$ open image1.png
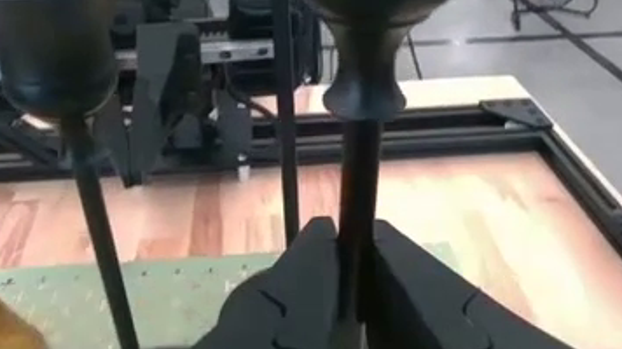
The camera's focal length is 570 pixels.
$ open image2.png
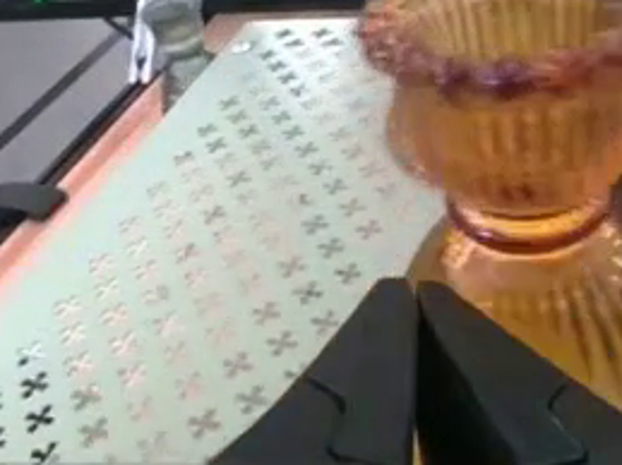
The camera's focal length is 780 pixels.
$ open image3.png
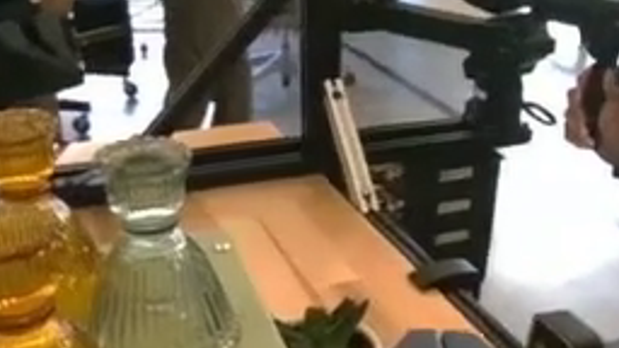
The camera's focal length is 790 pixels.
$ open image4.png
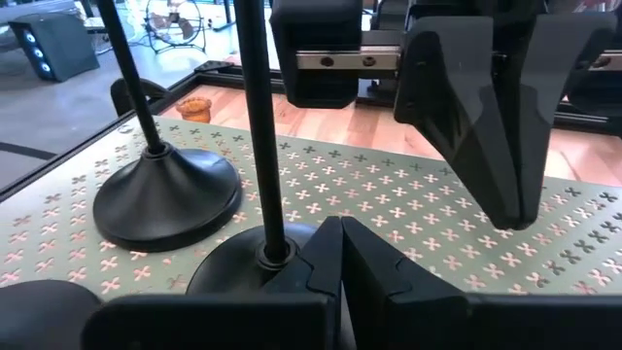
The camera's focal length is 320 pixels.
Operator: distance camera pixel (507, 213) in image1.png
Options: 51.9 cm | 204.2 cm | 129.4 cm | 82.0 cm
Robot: 51.9 cm
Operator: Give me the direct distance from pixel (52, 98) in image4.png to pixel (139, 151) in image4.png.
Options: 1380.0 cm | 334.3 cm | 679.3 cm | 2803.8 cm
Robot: 334.3 cm
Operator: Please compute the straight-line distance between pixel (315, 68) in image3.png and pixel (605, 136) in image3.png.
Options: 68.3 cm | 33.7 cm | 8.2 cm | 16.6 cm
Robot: 33.7 cm
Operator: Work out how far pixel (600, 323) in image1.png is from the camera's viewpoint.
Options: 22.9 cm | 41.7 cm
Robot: 41.7 cm
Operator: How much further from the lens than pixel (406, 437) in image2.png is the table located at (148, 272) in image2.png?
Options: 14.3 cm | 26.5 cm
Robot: 14.3 cm
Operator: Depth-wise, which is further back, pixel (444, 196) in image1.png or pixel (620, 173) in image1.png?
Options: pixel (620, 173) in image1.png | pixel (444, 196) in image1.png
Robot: pixel (620, 173) in image1.png
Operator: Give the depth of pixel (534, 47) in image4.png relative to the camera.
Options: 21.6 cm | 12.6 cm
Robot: 12.6 cm
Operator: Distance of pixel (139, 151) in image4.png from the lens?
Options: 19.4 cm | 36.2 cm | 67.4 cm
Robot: 19.4 cm
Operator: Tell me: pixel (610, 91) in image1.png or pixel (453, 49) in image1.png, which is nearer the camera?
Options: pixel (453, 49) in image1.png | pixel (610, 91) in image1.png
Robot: pixel (610, 91) in image1.png
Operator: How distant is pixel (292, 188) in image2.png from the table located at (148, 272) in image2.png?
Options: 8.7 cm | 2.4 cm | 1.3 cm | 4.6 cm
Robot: 4.6 cm
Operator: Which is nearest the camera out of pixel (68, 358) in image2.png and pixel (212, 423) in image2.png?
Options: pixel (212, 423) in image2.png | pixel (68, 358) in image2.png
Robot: pixel (212, 423) in image2.png
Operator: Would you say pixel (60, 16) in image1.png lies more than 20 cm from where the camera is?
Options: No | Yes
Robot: No
